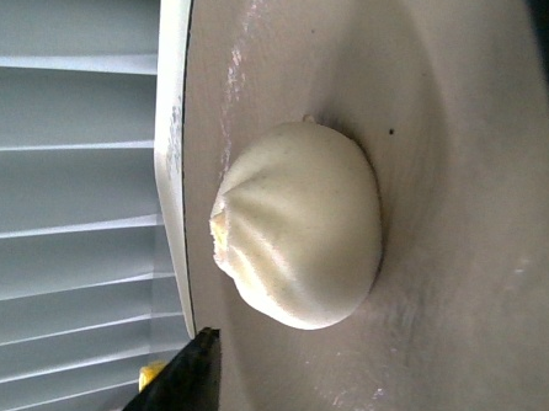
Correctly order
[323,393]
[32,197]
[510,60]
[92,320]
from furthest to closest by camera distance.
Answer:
[92,320], [32,197], [323,393], [510,60]

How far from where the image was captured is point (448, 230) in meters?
0.107

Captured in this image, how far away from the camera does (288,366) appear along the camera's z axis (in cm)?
19.0

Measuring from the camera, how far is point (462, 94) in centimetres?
7.5

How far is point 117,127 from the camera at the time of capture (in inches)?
25.11

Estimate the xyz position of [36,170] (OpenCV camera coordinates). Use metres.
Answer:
(-0.331, -0.048, 0.693)

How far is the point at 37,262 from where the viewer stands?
790 mm

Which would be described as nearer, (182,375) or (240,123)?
(182,375)

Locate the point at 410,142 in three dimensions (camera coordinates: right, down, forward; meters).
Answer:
(0.032, -0.015, 0.116)

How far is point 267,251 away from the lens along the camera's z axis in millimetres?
121

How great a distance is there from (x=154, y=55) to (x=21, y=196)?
293 mm

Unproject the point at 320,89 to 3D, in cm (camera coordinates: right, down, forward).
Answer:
(1.5, -3.7, 15.8)

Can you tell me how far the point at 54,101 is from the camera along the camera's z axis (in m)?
0.604

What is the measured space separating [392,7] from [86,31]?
51.1 centimetres

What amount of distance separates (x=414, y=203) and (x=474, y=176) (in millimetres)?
43

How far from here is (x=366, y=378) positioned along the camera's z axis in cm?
14.5

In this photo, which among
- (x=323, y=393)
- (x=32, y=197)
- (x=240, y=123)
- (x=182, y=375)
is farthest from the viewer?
(x=32, y=197)

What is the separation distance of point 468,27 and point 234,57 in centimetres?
14.0

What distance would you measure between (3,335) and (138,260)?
0.288 metres

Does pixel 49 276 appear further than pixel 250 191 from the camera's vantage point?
Yes

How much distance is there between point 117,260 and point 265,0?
0.751 m

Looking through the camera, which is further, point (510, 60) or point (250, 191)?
point (250, 191)

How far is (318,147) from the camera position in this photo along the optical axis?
0.405 ft
